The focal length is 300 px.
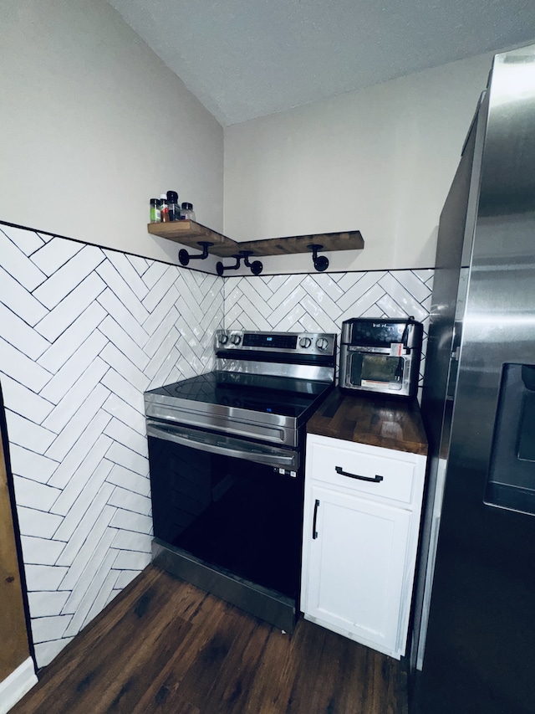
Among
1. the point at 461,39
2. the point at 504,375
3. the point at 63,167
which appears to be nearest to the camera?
the point at 504,375

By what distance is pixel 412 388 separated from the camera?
55.6 inches

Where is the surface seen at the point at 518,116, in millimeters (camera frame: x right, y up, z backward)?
(537, 513, -631)

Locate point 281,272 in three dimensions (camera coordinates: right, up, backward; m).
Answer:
(0.09, 0.53, -1.87)

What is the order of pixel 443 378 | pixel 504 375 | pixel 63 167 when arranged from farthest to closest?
pixel 63 167 → pixel 443 378 → pixel 504 375

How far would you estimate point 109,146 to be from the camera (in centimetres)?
122

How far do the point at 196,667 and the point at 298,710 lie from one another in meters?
0.40

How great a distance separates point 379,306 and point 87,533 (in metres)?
1.77

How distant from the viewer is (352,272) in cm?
171

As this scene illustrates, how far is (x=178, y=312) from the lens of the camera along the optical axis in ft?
5.34

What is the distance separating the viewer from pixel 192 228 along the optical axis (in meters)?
1.33

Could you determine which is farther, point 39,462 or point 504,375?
point 39,462

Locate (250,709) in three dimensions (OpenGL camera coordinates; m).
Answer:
(-0.06, -1.22, -1.02)

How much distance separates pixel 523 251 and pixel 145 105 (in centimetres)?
163

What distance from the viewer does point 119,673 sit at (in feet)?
3.66

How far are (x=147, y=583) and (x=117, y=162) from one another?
198 cm

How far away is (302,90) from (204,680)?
273 cm

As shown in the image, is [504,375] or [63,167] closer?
[504,375]

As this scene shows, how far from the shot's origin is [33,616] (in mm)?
1064

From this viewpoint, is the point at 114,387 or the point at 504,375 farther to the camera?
the point at 114,387

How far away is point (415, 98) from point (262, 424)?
1.77 metres

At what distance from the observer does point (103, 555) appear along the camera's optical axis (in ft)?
4.33

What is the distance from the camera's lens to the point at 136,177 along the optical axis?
1.34 metres
